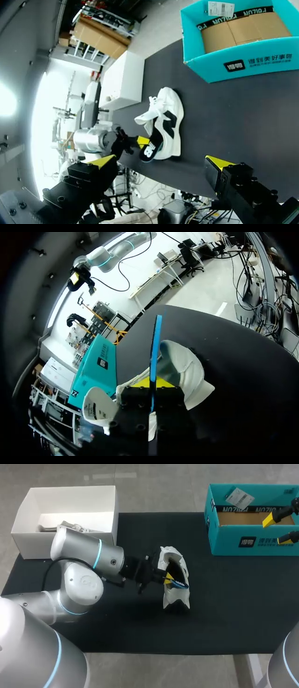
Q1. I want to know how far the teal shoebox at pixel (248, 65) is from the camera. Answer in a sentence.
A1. From the lens, the teal shoebox at pixel (248, 65) is about 23.5 cm away.

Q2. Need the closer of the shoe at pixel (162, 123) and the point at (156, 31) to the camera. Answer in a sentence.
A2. Between the point at (156, 31) and the shoe at pixel (162, 123), the nearer to the camera turns out to be the shoe at pixel (162, 123).

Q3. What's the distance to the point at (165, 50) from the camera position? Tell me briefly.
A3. The point at (165, 50) is at a depth of 62.1 cm.

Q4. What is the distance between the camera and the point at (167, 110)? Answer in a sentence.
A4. Seen from the camera, the point at (167, 110) lies at a depth of 45.5 cm.

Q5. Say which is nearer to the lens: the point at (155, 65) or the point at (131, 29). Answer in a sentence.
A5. Out of the point at (155, 65) and the point at (131, 29), closest to the camera is the point at (155, 65).

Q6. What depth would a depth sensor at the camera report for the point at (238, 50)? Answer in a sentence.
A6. In this image, the depth of the point at (238, 50) is roughly 19.8 cm.

